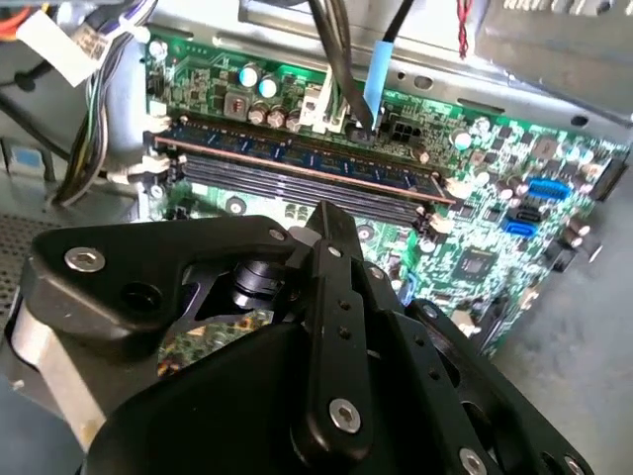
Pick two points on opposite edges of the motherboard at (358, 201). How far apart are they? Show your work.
Real span ≈ 22.6 cm
Edges: (186, 160), (593, 258)
Span in pixels = √((593 − 186)² + (258 − 160)²) = 419 px
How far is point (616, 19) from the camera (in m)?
0.097
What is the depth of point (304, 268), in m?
0.114
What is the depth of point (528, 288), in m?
0.247
